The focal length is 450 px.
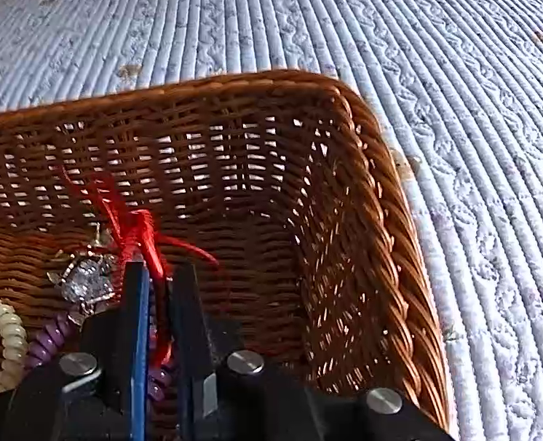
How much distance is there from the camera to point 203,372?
8.1 centimetres

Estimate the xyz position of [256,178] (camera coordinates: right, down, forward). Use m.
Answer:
(-0.007, -0.018, 0.197)

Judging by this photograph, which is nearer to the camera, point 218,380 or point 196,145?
point 218,380

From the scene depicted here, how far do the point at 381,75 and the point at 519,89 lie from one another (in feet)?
0.340

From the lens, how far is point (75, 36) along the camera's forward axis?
0.355 meters

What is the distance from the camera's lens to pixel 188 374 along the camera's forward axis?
81mm

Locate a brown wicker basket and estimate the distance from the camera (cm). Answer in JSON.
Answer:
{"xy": [371, 187], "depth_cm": 13.9}

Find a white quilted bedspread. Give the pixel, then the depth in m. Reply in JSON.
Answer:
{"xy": [525, 113], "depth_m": 0.254}

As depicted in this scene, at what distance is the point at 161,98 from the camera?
17.5 cm

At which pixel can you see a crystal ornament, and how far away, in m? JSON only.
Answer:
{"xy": [84, 281], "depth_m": 0.162}

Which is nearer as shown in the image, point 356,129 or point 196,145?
point 356,129

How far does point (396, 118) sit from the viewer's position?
0.257 metres

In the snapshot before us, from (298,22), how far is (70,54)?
0.194m

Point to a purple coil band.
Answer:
(49, 343)

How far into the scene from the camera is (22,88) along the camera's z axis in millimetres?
306

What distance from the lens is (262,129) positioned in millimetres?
183

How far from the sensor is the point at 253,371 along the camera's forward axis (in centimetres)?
8.3

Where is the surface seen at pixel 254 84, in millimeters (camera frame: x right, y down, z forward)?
(-6, -54, 175)

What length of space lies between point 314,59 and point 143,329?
0.831ft

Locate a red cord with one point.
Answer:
(138,229)

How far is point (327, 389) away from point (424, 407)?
1.87 inches

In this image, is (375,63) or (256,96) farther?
(375,63)
